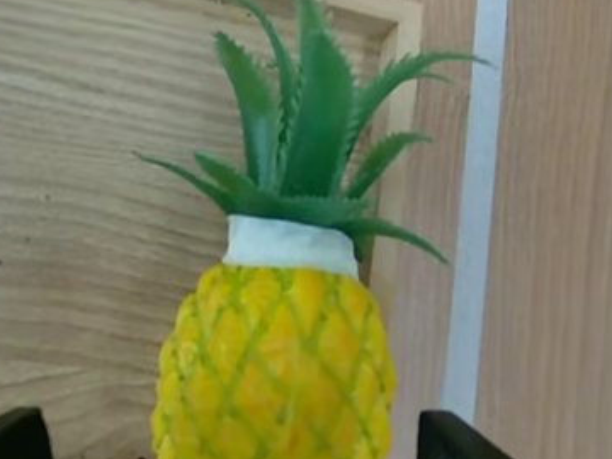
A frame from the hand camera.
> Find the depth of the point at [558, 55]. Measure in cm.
~24.4 cm
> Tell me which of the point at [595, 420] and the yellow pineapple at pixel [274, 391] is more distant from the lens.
The point at [595, 420]
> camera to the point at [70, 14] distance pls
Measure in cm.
~19.5 cm
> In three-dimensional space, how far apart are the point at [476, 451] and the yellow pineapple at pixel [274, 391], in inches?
~2.2 in
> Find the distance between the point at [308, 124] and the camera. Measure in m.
~0.151 m
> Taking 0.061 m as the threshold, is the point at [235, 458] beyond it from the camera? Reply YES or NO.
YES
